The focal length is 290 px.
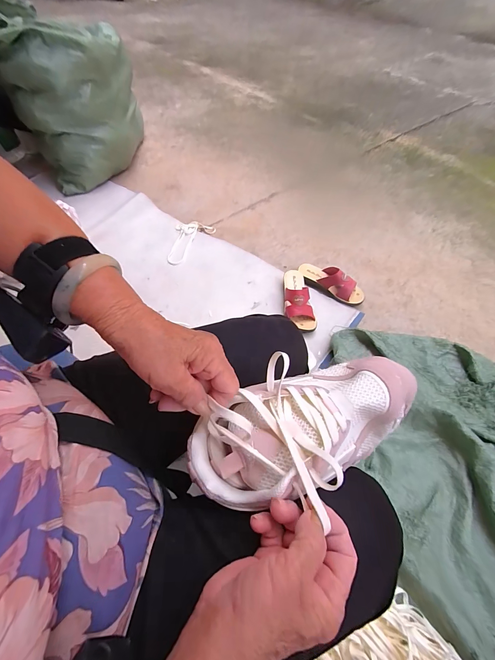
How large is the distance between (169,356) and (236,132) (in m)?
1.91

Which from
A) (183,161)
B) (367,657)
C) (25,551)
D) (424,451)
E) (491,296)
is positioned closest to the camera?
(25,551)

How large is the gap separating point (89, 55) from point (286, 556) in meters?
1.43

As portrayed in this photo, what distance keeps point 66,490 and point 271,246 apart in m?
1.00

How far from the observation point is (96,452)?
0.25 metres

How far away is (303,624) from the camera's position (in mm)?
170

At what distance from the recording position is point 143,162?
1.43 metres

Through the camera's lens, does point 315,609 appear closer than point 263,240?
Yes

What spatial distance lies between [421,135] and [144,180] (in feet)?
4.91

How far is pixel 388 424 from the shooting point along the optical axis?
285 mm

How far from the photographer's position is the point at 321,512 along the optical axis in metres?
0.22

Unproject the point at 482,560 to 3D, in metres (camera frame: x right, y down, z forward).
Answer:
(0.453, 0.443, 0.563)

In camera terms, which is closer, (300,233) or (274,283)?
(274,283)

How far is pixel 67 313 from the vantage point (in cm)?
22.8

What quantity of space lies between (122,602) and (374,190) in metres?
1.50

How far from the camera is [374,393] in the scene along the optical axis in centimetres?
28.0

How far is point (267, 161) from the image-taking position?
4.351ft

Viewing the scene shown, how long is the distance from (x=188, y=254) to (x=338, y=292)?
0.54m

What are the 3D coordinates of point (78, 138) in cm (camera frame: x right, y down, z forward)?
(-64.4, -73.1, 111.5)

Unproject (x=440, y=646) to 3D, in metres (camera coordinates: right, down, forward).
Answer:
(0.323, 0.530, 0.490)

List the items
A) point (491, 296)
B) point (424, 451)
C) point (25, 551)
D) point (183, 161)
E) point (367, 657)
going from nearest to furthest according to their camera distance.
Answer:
point (25, 551) → point (367, 657) → point (424, 451) → point (491, 296) → point (183, 161)

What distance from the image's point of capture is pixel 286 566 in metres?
0.18

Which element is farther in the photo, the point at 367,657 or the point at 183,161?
the point at 183,161
